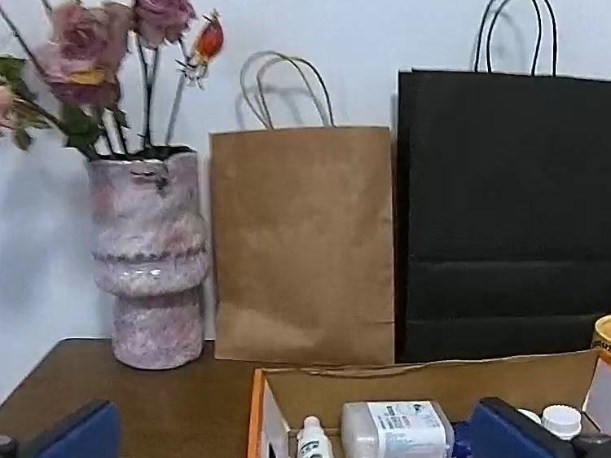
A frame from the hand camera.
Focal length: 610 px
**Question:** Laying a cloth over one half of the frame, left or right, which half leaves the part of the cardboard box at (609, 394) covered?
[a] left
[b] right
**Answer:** [b] right

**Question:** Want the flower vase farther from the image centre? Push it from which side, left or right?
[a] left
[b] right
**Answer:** [b] right

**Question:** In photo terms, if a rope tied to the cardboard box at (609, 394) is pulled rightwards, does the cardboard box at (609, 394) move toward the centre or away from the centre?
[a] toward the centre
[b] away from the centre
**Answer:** [b] away from the centre

